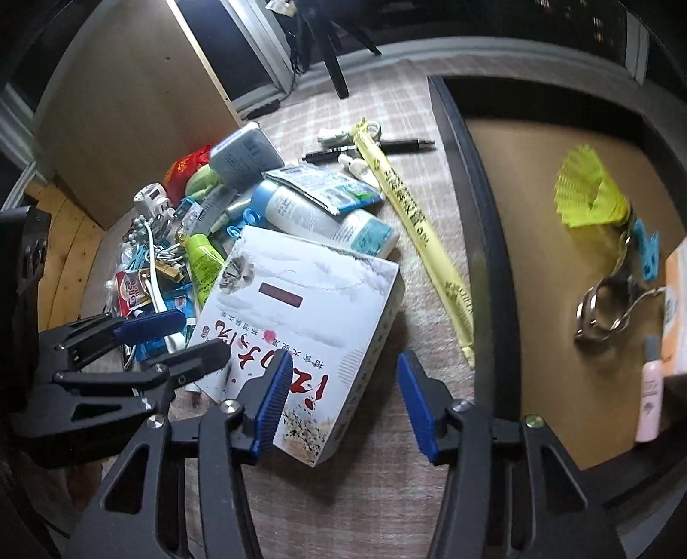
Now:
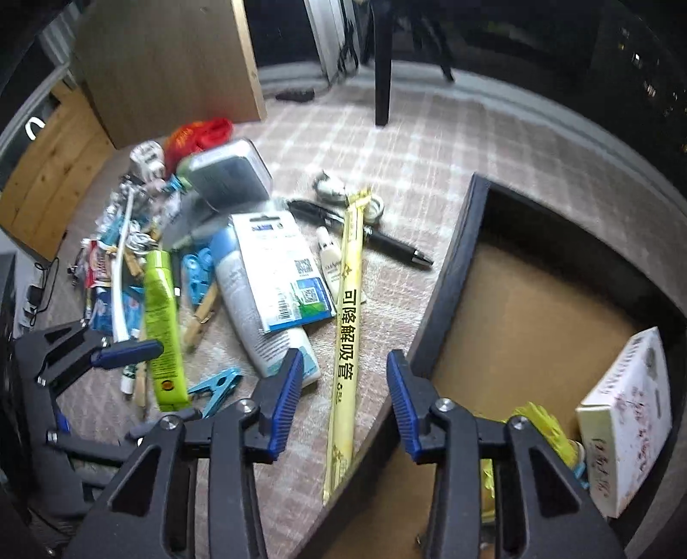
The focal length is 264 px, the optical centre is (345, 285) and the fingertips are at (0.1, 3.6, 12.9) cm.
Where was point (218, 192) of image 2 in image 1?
[239, 173]
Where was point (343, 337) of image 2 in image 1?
[401, 197]
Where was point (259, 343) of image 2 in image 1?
[334, 230]
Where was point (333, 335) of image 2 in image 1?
[390, 211]
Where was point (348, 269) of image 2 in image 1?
[377, 161]
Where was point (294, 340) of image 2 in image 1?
[363, 217]
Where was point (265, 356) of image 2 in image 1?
[345, 237]
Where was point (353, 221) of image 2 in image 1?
[364, 138]
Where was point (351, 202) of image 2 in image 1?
[354, 134]
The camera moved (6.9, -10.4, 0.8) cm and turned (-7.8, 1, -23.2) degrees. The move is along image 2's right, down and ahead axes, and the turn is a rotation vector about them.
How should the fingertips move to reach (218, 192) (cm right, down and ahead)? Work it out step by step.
Same point in image 1: (239, 173)
Lens distortion: too large to triangulate
Depth: about 22.2 cm
Right of the camera: about -12.2 cm
Down from the camera: about -8.9 cm
Offset = (right, down, depth) - fingertips = (-12.2, -8.9, 22.2) - (0.1, 3.6, 12.9) = (-12.3, -12.5, 9.3) cm
Between the fingers? no
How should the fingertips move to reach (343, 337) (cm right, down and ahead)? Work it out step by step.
Same point in image 1: (401, 197)
Lens distortion: small
Corrected for the turn = (401, 197) rotated by (7.8, -1, 23.2) degrees = (438, 187)
Shift in y = 187 - 337 = -150 px
Pixels from centre = 187 - 285 = -98 px
Depth = (focal length * move down - pixels from centre * move ahead) / shift = (264 * (-10.4) - (-98) * 0.8) / (-150) = (-2745.6 - (-78.4)) / (-150) = -2667.2 / (-150) = 17.8 cm
Right of the camera = (x - centre x) * depth / focal length = (343 - 345) * 17.8 / 264 = -0.1 cm
Down from the camera = (y - centre y) * depth / focal length = (337 - 285) * 17.8 / 264 = 3.5 cm
Offset = (right, down, depth) - fingertips = (-0.1, 3.5, 17.8) - (0.1, 3.6, 12.9) = (-0.2, -0.1, 4.9) cm
Between the fingers? no
